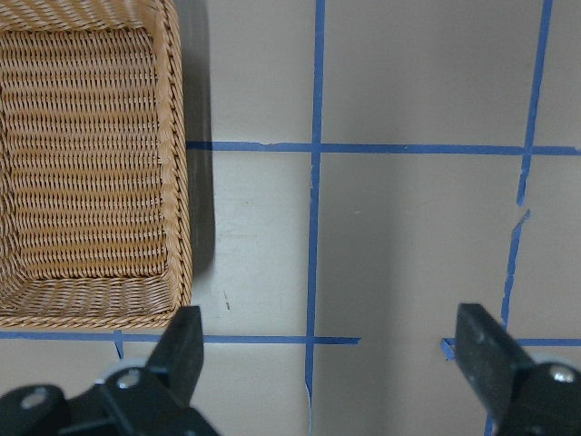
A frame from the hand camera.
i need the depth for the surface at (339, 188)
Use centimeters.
Roughly 47.9 centimeters.
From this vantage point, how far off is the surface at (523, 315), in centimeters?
Close to 51.7 centimeters.
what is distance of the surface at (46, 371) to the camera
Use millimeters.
I'd estimate 524 millimeters.
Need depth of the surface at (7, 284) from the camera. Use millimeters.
Looks like 467 millimeters.
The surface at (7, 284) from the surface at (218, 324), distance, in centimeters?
They're about 23.6 centimeters apart.
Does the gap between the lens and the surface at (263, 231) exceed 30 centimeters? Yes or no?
Yes.
